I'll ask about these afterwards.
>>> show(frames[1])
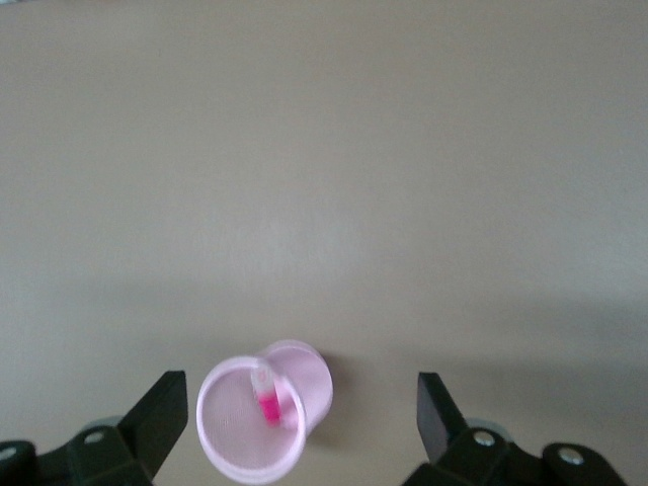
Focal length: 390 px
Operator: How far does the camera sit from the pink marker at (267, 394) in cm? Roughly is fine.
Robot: 34
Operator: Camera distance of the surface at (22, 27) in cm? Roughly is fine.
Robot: 51
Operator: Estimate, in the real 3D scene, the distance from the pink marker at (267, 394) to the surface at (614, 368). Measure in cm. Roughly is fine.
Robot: 29
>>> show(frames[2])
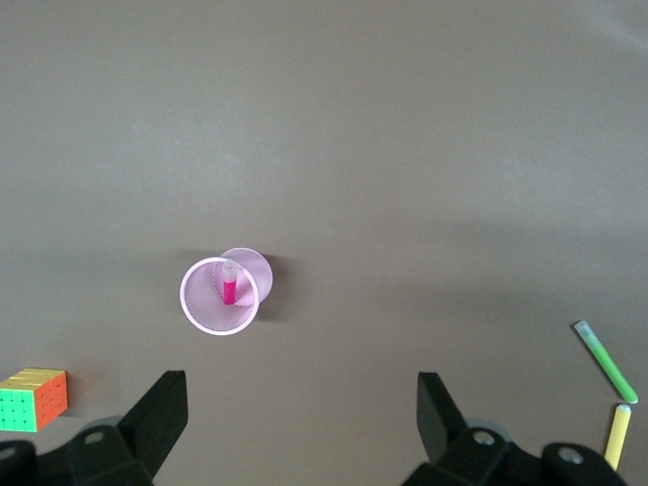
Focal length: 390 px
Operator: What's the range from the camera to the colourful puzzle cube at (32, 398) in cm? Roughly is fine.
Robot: 51
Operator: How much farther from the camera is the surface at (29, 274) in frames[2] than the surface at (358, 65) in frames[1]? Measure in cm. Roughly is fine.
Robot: 16
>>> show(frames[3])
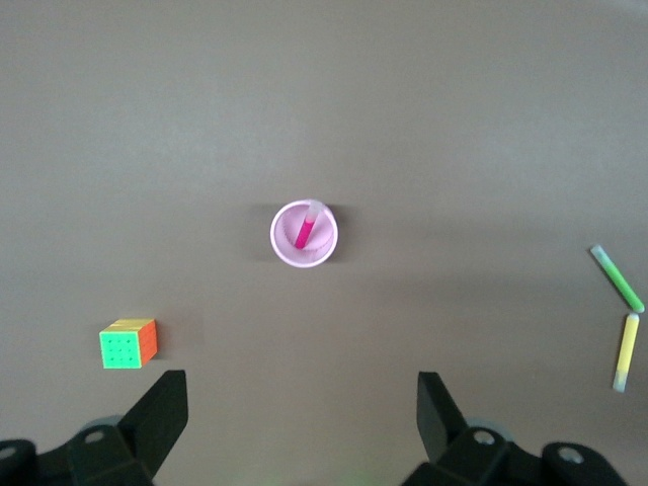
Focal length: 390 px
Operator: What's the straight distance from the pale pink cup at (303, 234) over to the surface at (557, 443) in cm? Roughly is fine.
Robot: 49
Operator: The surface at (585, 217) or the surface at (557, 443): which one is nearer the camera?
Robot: surface at (557, 443)
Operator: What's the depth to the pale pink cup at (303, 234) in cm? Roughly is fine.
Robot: 57
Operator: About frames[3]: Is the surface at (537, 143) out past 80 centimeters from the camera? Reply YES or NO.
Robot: NO
